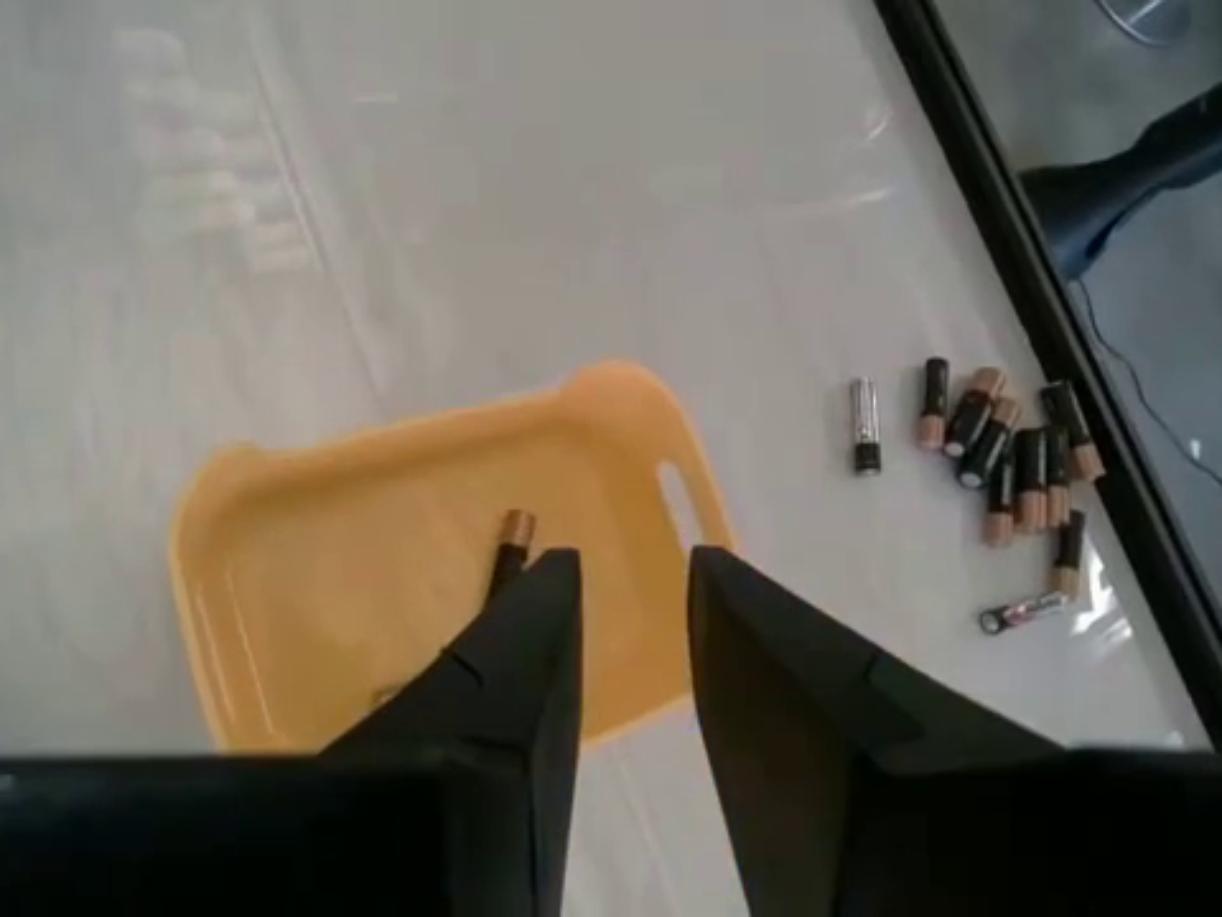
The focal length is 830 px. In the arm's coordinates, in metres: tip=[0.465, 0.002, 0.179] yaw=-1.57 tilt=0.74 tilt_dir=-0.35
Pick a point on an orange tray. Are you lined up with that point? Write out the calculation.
Orange tray: pixel (337, 536)
Going straight down, the gripper lands at: (427, 682)
Error right in the picture ≈ -0.033 m
Error up in the picture ≈ 0.045 m
Picture right, in the arm's axes = (cos(yaw), sin(yaw)) = (cos(-1.57), sin(-1.57)) = (0.001, -1.000)
Picture up, in the arm's axes = (-sin(yaw), cos(yaw)) = (1.000, 0.001)
Move = error right · picture right + error up · picture up = -0.033 · (0.001, -1.000) + 0.045 · (1.000, 0.001) = (0.045, 0.033) m
Goal = tip + move = (0.465, 0.002) + (0.045, 0.033) = (0.510, 0.035) m
Distance to move = √(0.045² + 0.033²) = 0.056 m
Lined up (within 0.02 m)? 0.056 ≥ 0.02, so no
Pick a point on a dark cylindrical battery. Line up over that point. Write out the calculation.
Dark cylindrical battery: pixel (971, 419)
Going straight down, the gripper lands at: (427, 682)
Error right in the picture ≈ 0.239 m
Error up in the picture ≈ 0.120 m
Picture right, in the arm's axes = (cos(yaw), sin(yaw)) = (cos(-1.57), sin(-1.57)) = (0.001, -1.000)
Picture up, in the arm's axes = (-sin(yaw), cos(yaw)) = (1.000, 0.001)
Move = error right · picture right + error up · picture up = 0.239 · (0.001, -1.000) + 0.120 · (1.000, 0.001) = (0.120, -0.239) m
Goal = tip + move = (0.465, 0.002) + (0.120, -0.239) = (0.585, -0.237) m
Distance to move = √(0.120² + (-0.239)²) = 0.267 m
Lined up to begin with (within 0.02 m)? 0.267 ≥ 0.02, so no
